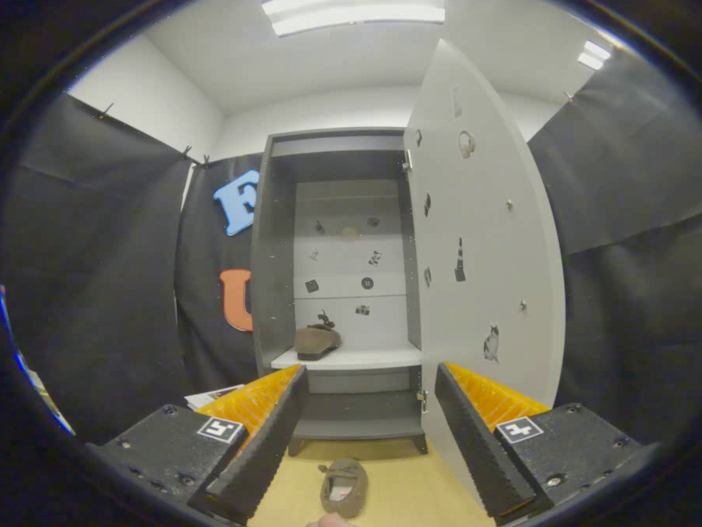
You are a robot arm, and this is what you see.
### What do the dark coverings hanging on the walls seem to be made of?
Black fabric

### How much is the distance from the surface at (294, 147) to the white shelf at pixel (361, 360) (m)? Round it.
0.63

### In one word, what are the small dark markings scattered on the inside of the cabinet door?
stickers

### Please estimate how far the surface at (397, 397) lies from the grey shoe cabinet at pixel (275, 249). Answer in m. Round it.
0.60

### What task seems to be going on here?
Shoes are being put away in an open cabinet.

